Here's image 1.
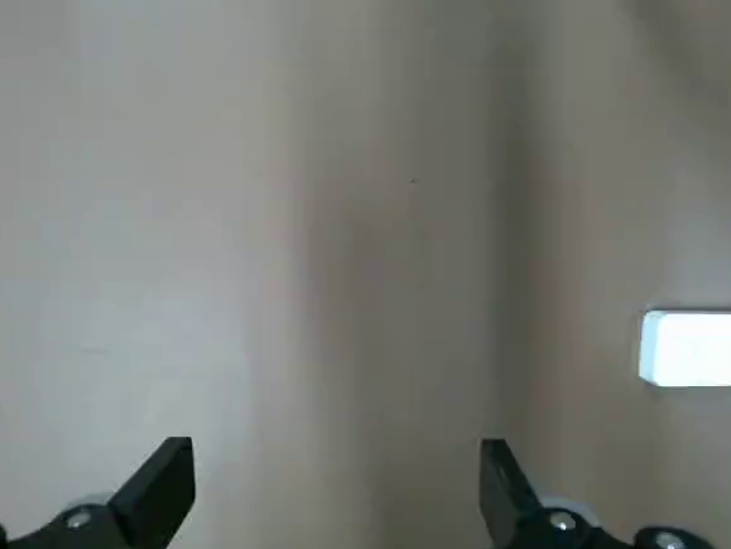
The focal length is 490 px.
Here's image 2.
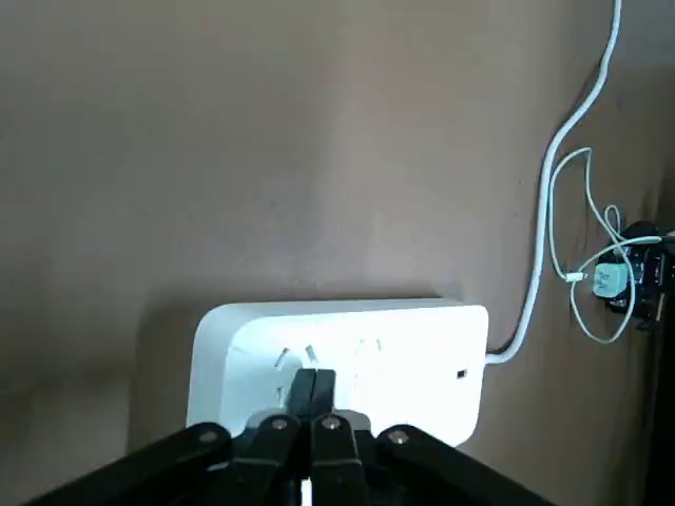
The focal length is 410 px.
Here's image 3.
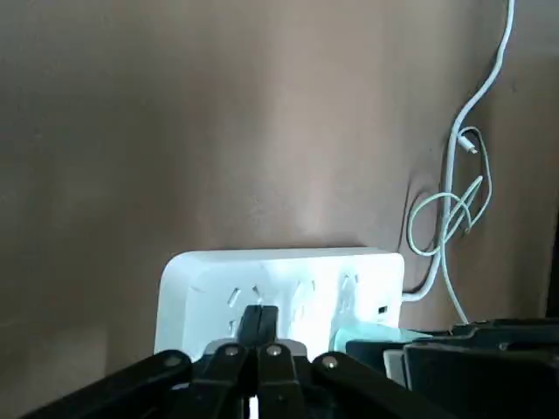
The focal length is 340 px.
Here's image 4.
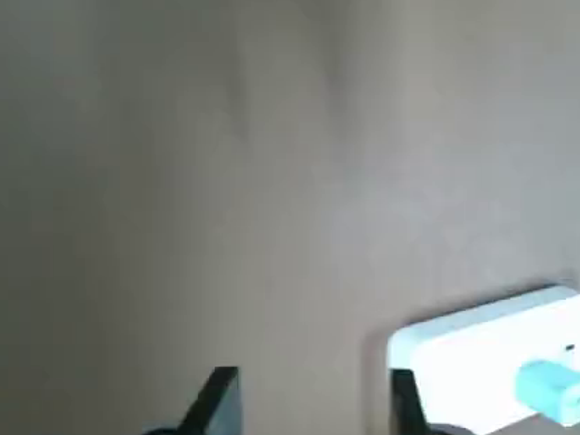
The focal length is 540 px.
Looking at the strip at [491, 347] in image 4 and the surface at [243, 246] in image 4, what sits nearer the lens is the surface at [243, 246] in image 4.
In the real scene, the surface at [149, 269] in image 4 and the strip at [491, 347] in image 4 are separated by 234 millimeters, point to point.
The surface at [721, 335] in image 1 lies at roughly 576 millimeters from the camera.
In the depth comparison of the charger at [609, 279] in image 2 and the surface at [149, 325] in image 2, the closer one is the surface at [149, 325] in image 2.
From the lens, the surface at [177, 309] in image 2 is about 153 millimeters away.
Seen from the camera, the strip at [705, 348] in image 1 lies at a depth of 573 millimeters.
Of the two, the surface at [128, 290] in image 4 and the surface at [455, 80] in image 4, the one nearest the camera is the surface at [128, 290] in image 4.
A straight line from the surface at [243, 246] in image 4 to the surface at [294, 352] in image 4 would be 76 millimeters long.
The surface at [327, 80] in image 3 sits 227 millimeters from the camera.
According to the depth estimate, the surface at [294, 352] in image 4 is 331 millimeters from the camera.
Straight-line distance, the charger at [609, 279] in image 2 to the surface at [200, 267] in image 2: 533 millimeters.
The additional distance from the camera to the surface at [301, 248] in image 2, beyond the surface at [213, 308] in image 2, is 28 millimeters.
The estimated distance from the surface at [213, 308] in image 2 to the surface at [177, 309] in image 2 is 14 millimeters.
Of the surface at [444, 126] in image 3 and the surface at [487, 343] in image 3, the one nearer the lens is the surface at [487, 343] in image 3.
